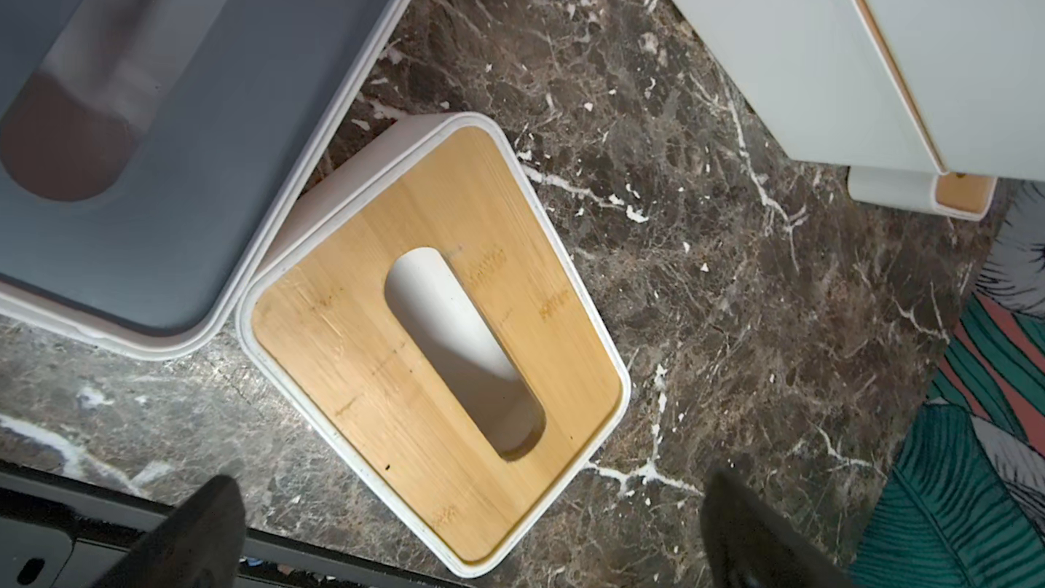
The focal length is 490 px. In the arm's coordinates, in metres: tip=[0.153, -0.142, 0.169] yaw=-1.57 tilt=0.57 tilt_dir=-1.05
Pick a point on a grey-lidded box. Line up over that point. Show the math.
Grey-lidded box: at (82, 47)
Where the gripper would land: (335, 319)
Error right in the image ≈ -0.065 m
Error up in the image ≈ 0.087 m
Image right, in the arm's axes = (cos(yaw), sin(yaw)) = (cos(-1.57), sin(-1.57)) = (0.001, -1.000)
Image up, in the arm's axes = (-sin(yaw), cos(yaw)) = (1.000, 0.001)
Move = error right × image right + error up × image up = -0.065 × (0.001, -1.000) + 0.087 × (1.000, 0.001) = (0.087, 0.065) m
Goal = tip + move = (0.153, -0.142) + (0.087, 0.065) = (0.240, -0.077) m
Distance to move = √(0.087² + 0.065²) = 0.109 m
Lined up to begin with (within 0.02 m)? 0.109 ≥ 0.02, so no
